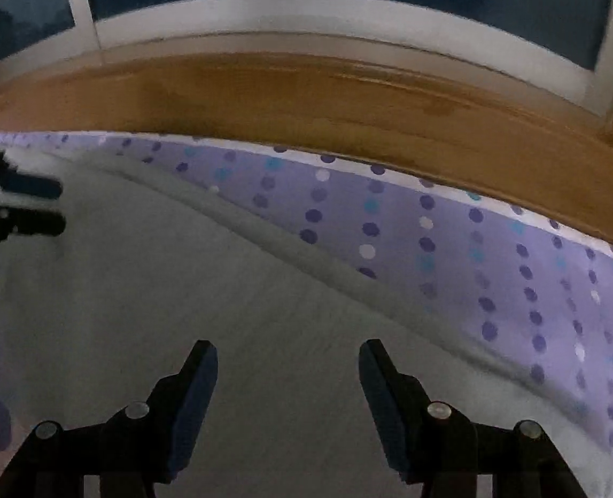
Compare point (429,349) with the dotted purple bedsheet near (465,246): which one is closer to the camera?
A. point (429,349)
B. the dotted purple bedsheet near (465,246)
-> A.
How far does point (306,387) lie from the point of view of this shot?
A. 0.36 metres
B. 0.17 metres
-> B.
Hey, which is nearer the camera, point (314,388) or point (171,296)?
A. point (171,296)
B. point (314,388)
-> B.
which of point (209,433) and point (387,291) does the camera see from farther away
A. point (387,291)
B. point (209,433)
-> A.
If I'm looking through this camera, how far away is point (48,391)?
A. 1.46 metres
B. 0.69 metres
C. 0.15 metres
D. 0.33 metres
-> C.
